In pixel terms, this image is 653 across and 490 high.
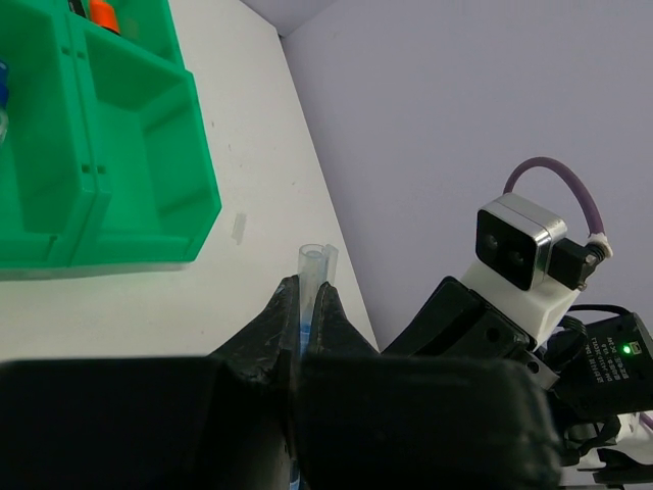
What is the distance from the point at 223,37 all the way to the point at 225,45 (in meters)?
0.017

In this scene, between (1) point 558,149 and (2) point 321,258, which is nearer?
(2) point 321,258

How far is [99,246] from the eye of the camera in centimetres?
29.6

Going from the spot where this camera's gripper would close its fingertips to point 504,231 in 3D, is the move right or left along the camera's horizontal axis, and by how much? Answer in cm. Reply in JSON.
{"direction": "right", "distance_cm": 10.2}

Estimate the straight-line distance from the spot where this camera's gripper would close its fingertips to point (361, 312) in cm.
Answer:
60.1

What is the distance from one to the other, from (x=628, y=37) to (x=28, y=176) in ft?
2.549

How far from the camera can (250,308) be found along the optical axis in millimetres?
481

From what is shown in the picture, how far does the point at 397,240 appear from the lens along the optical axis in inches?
30.24

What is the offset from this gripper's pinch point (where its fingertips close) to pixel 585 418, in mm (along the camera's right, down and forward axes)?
(160, 84, 86)

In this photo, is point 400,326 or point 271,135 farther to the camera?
point 400,326

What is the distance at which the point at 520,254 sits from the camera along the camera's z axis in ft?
0.702

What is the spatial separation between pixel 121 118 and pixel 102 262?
168 mm

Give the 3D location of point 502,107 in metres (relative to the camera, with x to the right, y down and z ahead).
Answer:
(0.298, -0.239, 0.674)

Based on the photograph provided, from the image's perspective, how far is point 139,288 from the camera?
0.362 meters

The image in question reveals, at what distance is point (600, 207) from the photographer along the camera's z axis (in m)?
0.613

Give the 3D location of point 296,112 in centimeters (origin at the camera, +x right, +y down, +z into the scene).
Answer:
(-5.9, -26.4, 77.7)

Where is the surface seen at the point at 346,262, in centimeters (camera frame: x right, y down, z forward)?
(3.7, 2.7, 75.0)

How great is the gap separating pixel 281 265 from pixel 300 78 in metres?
0.488

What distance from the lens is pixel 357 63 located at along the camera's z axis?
2.607 ft

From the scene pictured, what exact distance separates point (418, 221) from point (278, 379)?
0.705 metres

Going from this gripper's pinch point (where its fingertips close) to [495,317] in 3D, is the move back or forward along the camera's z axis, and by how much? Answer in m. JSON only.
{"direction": "forward", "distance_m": 0.069}

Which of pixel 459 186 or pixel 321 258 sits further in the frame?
pixel 459 186

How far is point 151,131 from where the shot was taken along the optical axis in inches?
15.92

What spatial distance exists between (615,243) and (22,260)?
72.8 centimetres

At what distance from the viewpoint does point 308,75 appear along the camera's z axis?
0.848 m

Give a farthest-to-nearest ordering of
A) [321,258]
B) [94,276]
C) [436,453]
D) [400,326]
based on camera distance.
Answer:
[400,326] > [94,276] > [321,258] > [436,453]

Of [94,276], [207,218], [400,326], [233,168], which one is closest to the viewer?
[94,276]
